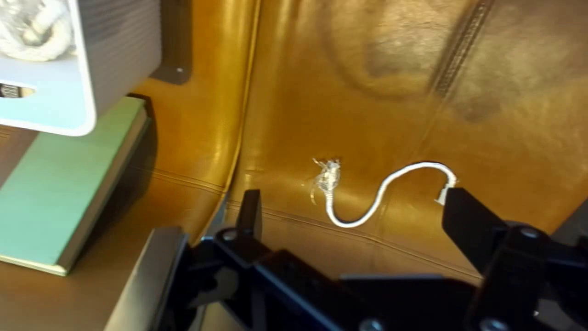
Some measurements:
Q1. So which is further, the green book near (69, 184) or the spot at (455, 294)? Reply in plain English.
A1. I think the green book near (69, 184).

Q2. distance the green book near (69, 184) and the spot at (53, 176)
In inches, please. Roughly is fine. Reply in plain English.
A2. About 1 inch, straight-line.

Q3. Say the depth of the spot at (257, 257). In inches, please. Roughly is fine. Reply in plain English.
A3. Maybe 4 inches.

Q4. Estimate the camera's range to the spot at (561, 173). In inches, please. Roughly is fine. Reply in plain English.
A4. About 16 inches from the camera.

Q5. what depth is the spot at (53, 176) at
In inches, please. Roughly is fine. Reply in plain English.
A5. The camera is 15 inches from the spot at (53, 176).

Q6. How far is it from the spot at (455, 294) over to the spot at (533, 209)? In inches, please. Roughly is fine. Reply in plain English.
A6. About 17 inches apart.

